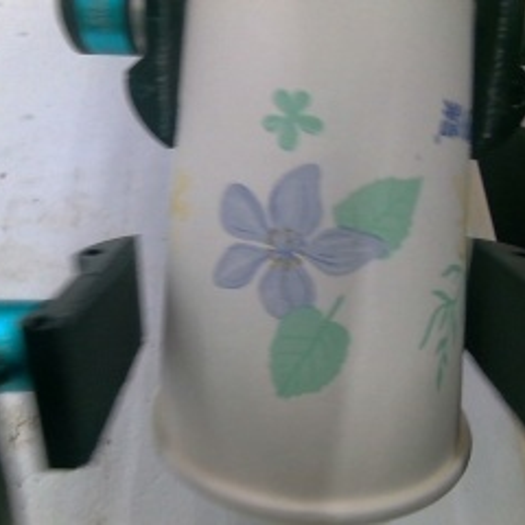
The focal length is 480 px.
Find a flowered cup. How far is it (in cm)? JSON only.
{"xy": [311, 427], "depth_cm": 6.7}
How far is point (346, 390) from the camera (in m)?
0.067
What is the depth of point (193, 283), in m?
0.072
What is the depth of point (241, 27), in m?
0.066
